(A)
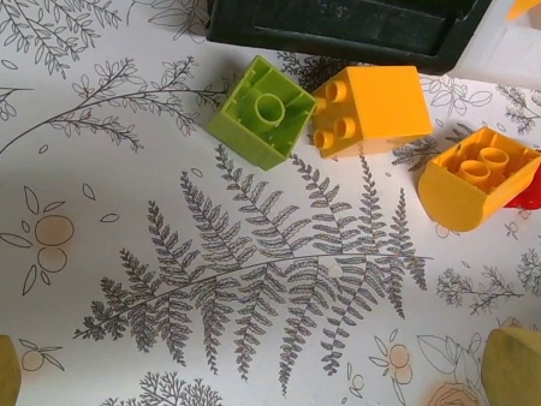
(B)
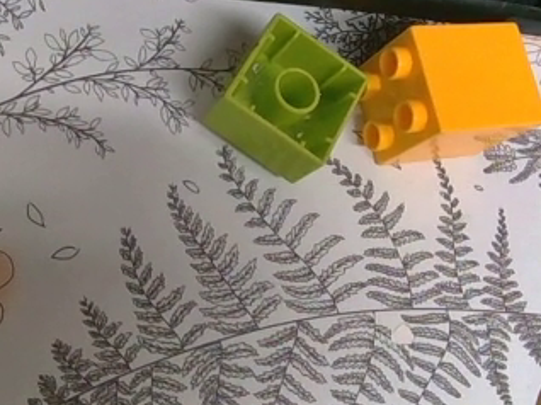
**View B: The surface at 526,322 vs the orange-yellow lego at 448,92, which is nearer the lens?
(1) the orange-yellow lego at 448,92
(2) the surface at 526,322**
1

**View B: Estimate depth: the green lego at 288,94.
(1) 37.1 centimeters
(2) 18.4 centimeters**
2

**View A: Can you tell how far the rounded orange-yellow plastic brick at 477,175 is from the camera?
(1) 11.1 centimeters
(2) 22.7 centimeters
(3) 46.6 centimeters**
2

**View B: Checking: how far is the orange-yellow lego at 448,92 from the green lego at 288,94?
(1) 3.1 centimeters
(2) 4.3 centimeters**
2

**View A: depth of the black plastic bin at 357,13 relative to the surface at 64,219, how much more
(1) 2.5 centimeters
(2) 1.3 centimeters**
1

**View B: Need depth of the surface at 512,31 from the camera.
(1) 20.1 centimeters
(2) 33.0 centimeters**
1

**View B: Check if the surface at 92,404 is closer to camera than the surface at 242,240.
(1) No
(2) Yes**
2

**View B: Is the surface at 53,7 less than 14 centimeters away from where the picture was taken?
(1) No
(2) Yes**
1

